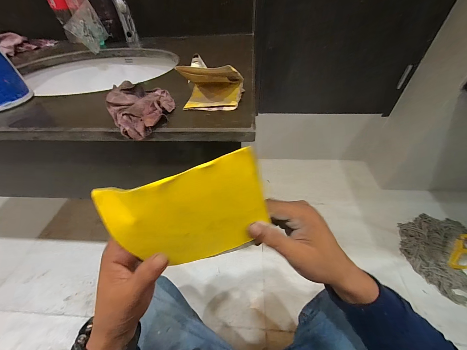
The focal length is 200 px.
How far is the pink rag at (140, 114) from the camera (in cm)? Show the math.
Edges: (166, 90), (122, 135)
Real size ≈ 9.8 cm
Size in pixels = √((166 − 122)² + (135 − 90)²) = 63 px
Distance = focal length × real size ÷ size in pixels = 200 × 9.8 ÷ 63 = 31.1 cm
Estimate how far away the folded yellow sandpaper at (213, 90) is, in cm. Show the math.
Edges: (180, 74), (241, 74)
Real size ≈ 9.9 cm
Size in pixels = 241 − 180 = 61 px
Distance = focal length × real size ÷ size in pixels = 200 × 9.9 ÷ 61 = 32.5 cm
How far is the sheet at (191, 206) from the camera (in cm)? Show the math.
Edges: (107, 231), (263, 187)
Real size ≈ 15.9 cm
Size in pixels = √((263 − 107)² + (231 − 187)²) = 162 px
Distance = focal length × real size ÷ size in pixels = 200 × 15.9 ÷ 162 = 19.6 cm
